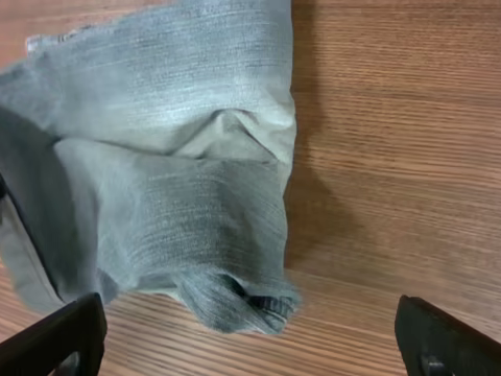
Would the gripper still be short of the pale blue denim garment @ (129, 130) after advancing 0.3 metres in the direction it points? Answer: Nope.
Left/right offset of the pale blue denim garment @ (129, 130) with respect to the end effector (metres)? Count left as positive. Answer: +0.10
